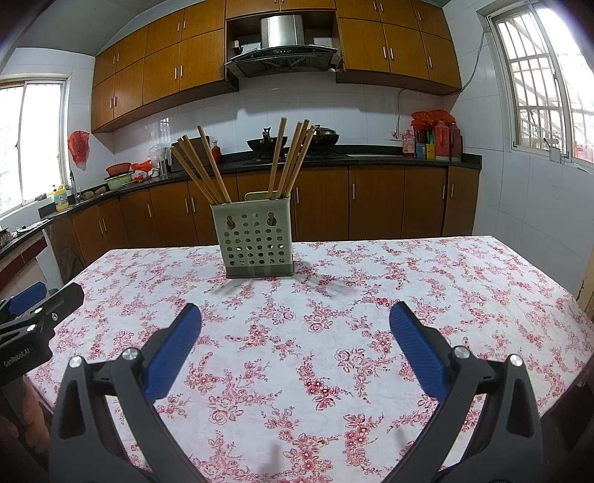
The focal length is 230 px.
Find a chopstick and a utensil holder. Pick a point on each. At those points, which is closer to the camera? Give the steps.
Chopstick: at (219, 178), depth: about 32.2 cm
Utensil holder: at (254, 227), depth: about 36.6 cm
Depths: 32.2 < 36.6
Closer to the camera: chopstick
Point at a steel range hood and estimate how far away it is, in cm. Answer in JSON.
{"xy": [283, 52], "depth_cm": 120.4}
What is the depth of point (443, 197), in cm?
144.2
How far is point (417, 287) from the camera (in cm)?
34.0
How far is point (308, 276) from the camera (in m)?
0.400
